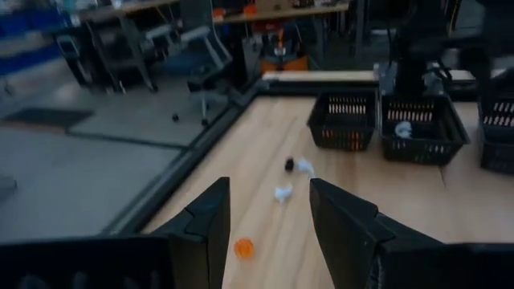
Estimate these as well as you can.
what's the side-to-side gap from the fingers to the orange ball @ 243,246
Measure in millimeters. 29mm left.
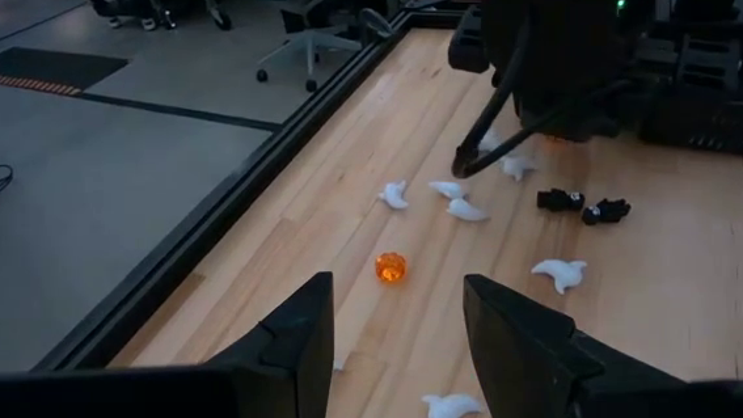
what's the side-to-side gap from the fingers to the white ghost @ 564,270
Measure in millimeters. 115mm right.
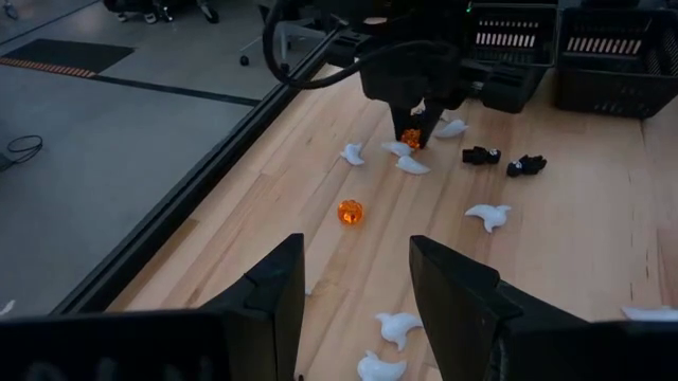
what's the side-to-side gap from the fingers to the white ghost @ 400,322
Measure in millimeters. 31mm right.
